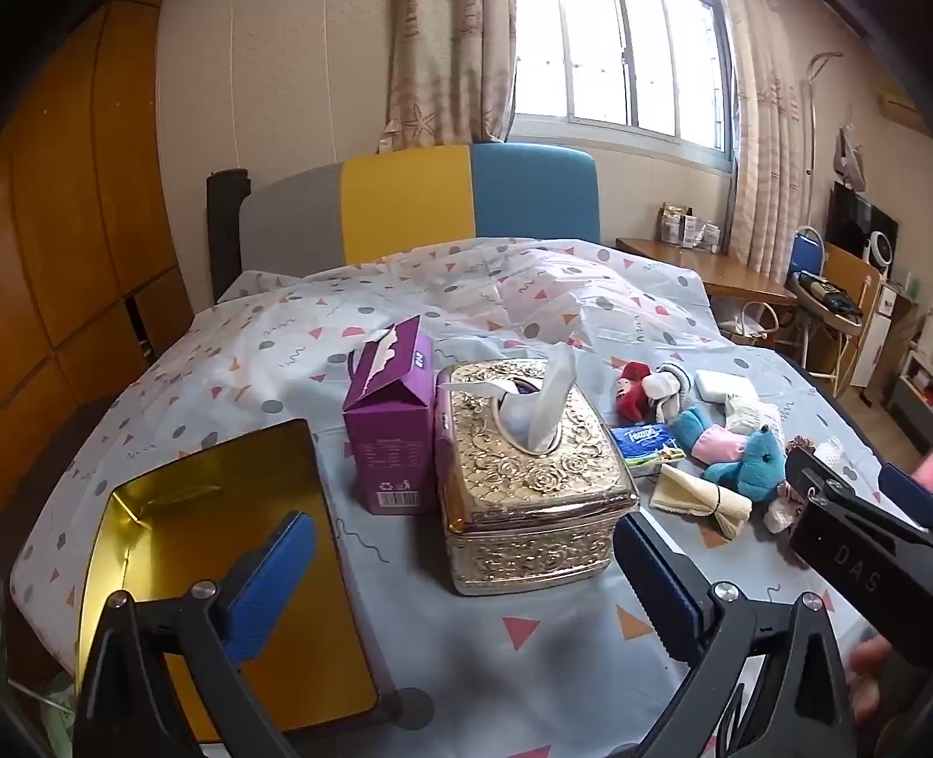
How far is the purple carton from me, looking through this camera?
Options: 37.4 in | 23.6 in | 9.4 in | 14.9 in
9.4 in

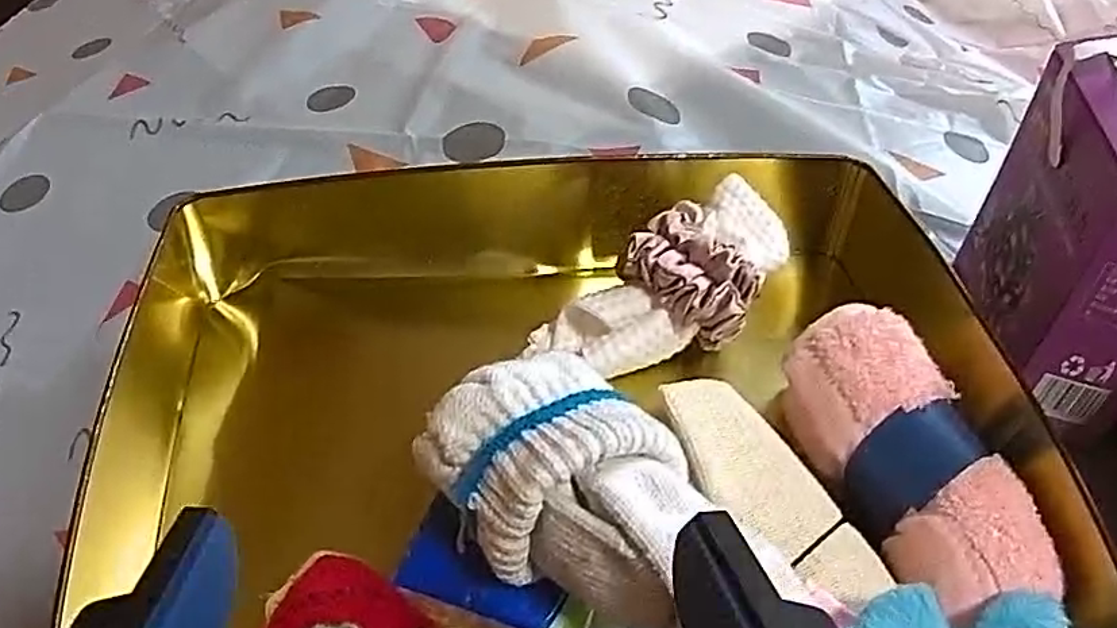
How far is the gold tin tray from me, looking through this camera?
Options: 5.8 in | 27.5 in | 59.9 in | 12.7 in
12.7 in

